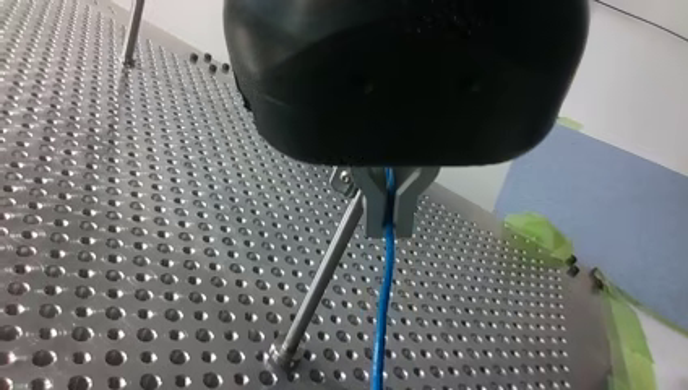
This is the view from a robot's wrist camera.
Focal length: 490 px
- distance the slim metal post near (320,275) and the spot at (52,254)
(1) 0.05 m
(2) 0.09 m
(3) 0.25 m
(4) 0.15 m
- (4)
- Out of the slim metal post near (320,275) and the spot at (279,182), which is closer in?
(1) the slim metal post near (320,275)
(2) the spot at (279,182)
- (1)
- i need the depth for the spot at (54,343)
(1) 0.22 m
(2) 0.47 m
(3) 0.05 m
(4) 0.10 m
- (1)
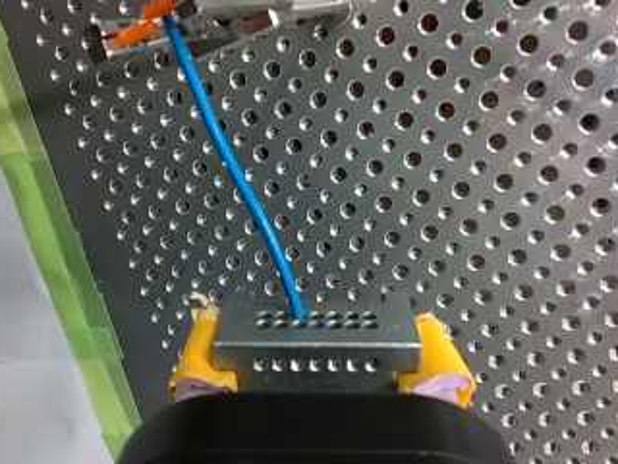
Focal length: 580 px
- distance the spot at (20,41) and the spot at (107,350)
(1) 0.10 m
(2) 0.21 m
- (2)
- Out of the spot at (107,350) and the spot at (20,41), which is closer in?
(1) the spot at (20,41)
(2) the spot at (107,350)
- (1)
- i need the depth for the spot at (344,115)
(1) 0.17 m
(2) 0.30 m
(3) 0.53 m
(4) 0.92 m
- (2)
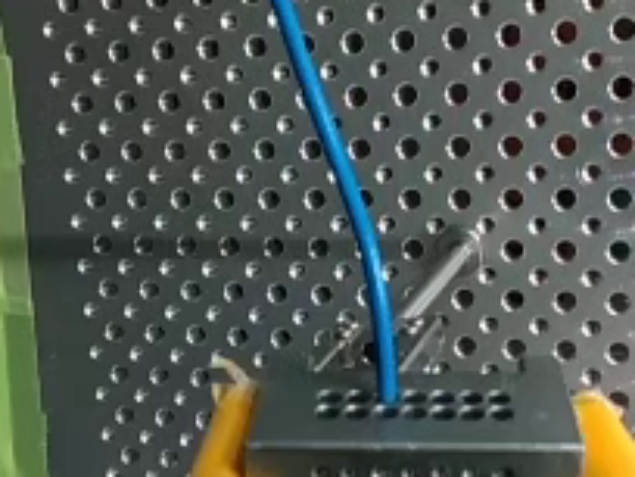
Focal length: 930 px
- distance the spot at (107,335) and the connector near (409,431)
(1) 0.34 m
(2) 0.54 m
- (1)
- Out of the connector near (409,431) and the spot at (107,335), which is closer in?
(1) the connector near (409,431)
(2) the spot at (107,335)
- (1)
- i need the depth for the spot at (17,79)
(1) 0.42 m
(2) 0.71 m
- (1)
